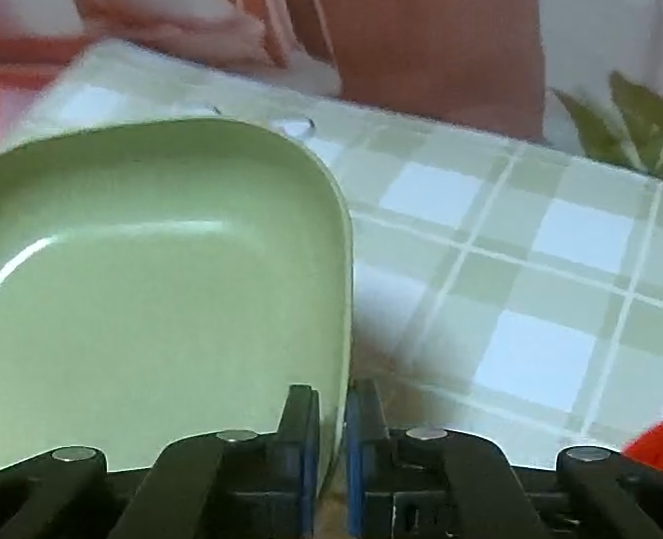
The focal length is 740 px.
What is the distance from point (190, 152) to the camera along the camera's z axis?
202mm

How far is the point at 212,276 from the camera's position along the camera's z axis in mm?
204

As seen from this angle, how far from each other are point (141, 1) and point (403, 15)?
15.5 cm

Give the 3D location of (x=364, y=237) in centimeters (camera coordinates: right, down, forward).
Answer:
(1.3, -1.3, 29.9)

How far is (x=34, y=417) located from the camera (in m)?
0.19

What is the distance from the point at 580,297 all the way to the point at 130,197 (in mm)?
163

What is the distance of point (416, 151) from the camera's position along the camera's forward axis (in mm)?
327

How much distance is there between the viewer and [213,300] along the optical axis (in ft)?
0.66

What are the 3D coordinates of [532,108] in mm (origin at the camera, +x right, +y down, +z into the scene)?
(98, -78, 348)

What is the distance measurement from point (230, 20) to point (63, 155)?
200 millimetres

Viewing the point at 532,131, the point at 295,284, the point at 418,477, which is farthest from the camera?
the point at 532,131

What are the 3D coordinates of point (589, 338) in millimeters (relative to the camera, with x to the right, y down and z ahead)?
(92, 25, 255)

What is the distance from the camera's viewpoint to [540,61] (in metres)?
0.32

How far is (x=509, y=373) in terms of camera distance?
25.2 centimetres

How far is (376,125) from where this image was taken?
34.5cm

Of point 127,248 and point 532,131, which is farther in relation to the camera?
point 532,131

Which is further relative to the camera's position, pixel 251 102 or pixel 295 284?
pixel 251 102

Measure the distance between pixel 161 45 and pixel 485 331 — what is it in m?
0.27

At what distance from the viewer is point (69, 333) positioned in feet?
0.65

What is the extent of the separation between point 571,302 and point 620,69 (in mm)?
113

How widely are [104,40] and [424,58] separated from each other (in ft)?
0.67

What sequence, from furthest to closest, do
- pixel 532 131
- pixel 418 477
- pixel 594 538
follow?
pixel 532 131 > pixel 418 477 > pixel 594 538

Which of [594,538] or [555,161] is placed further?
[555,161]
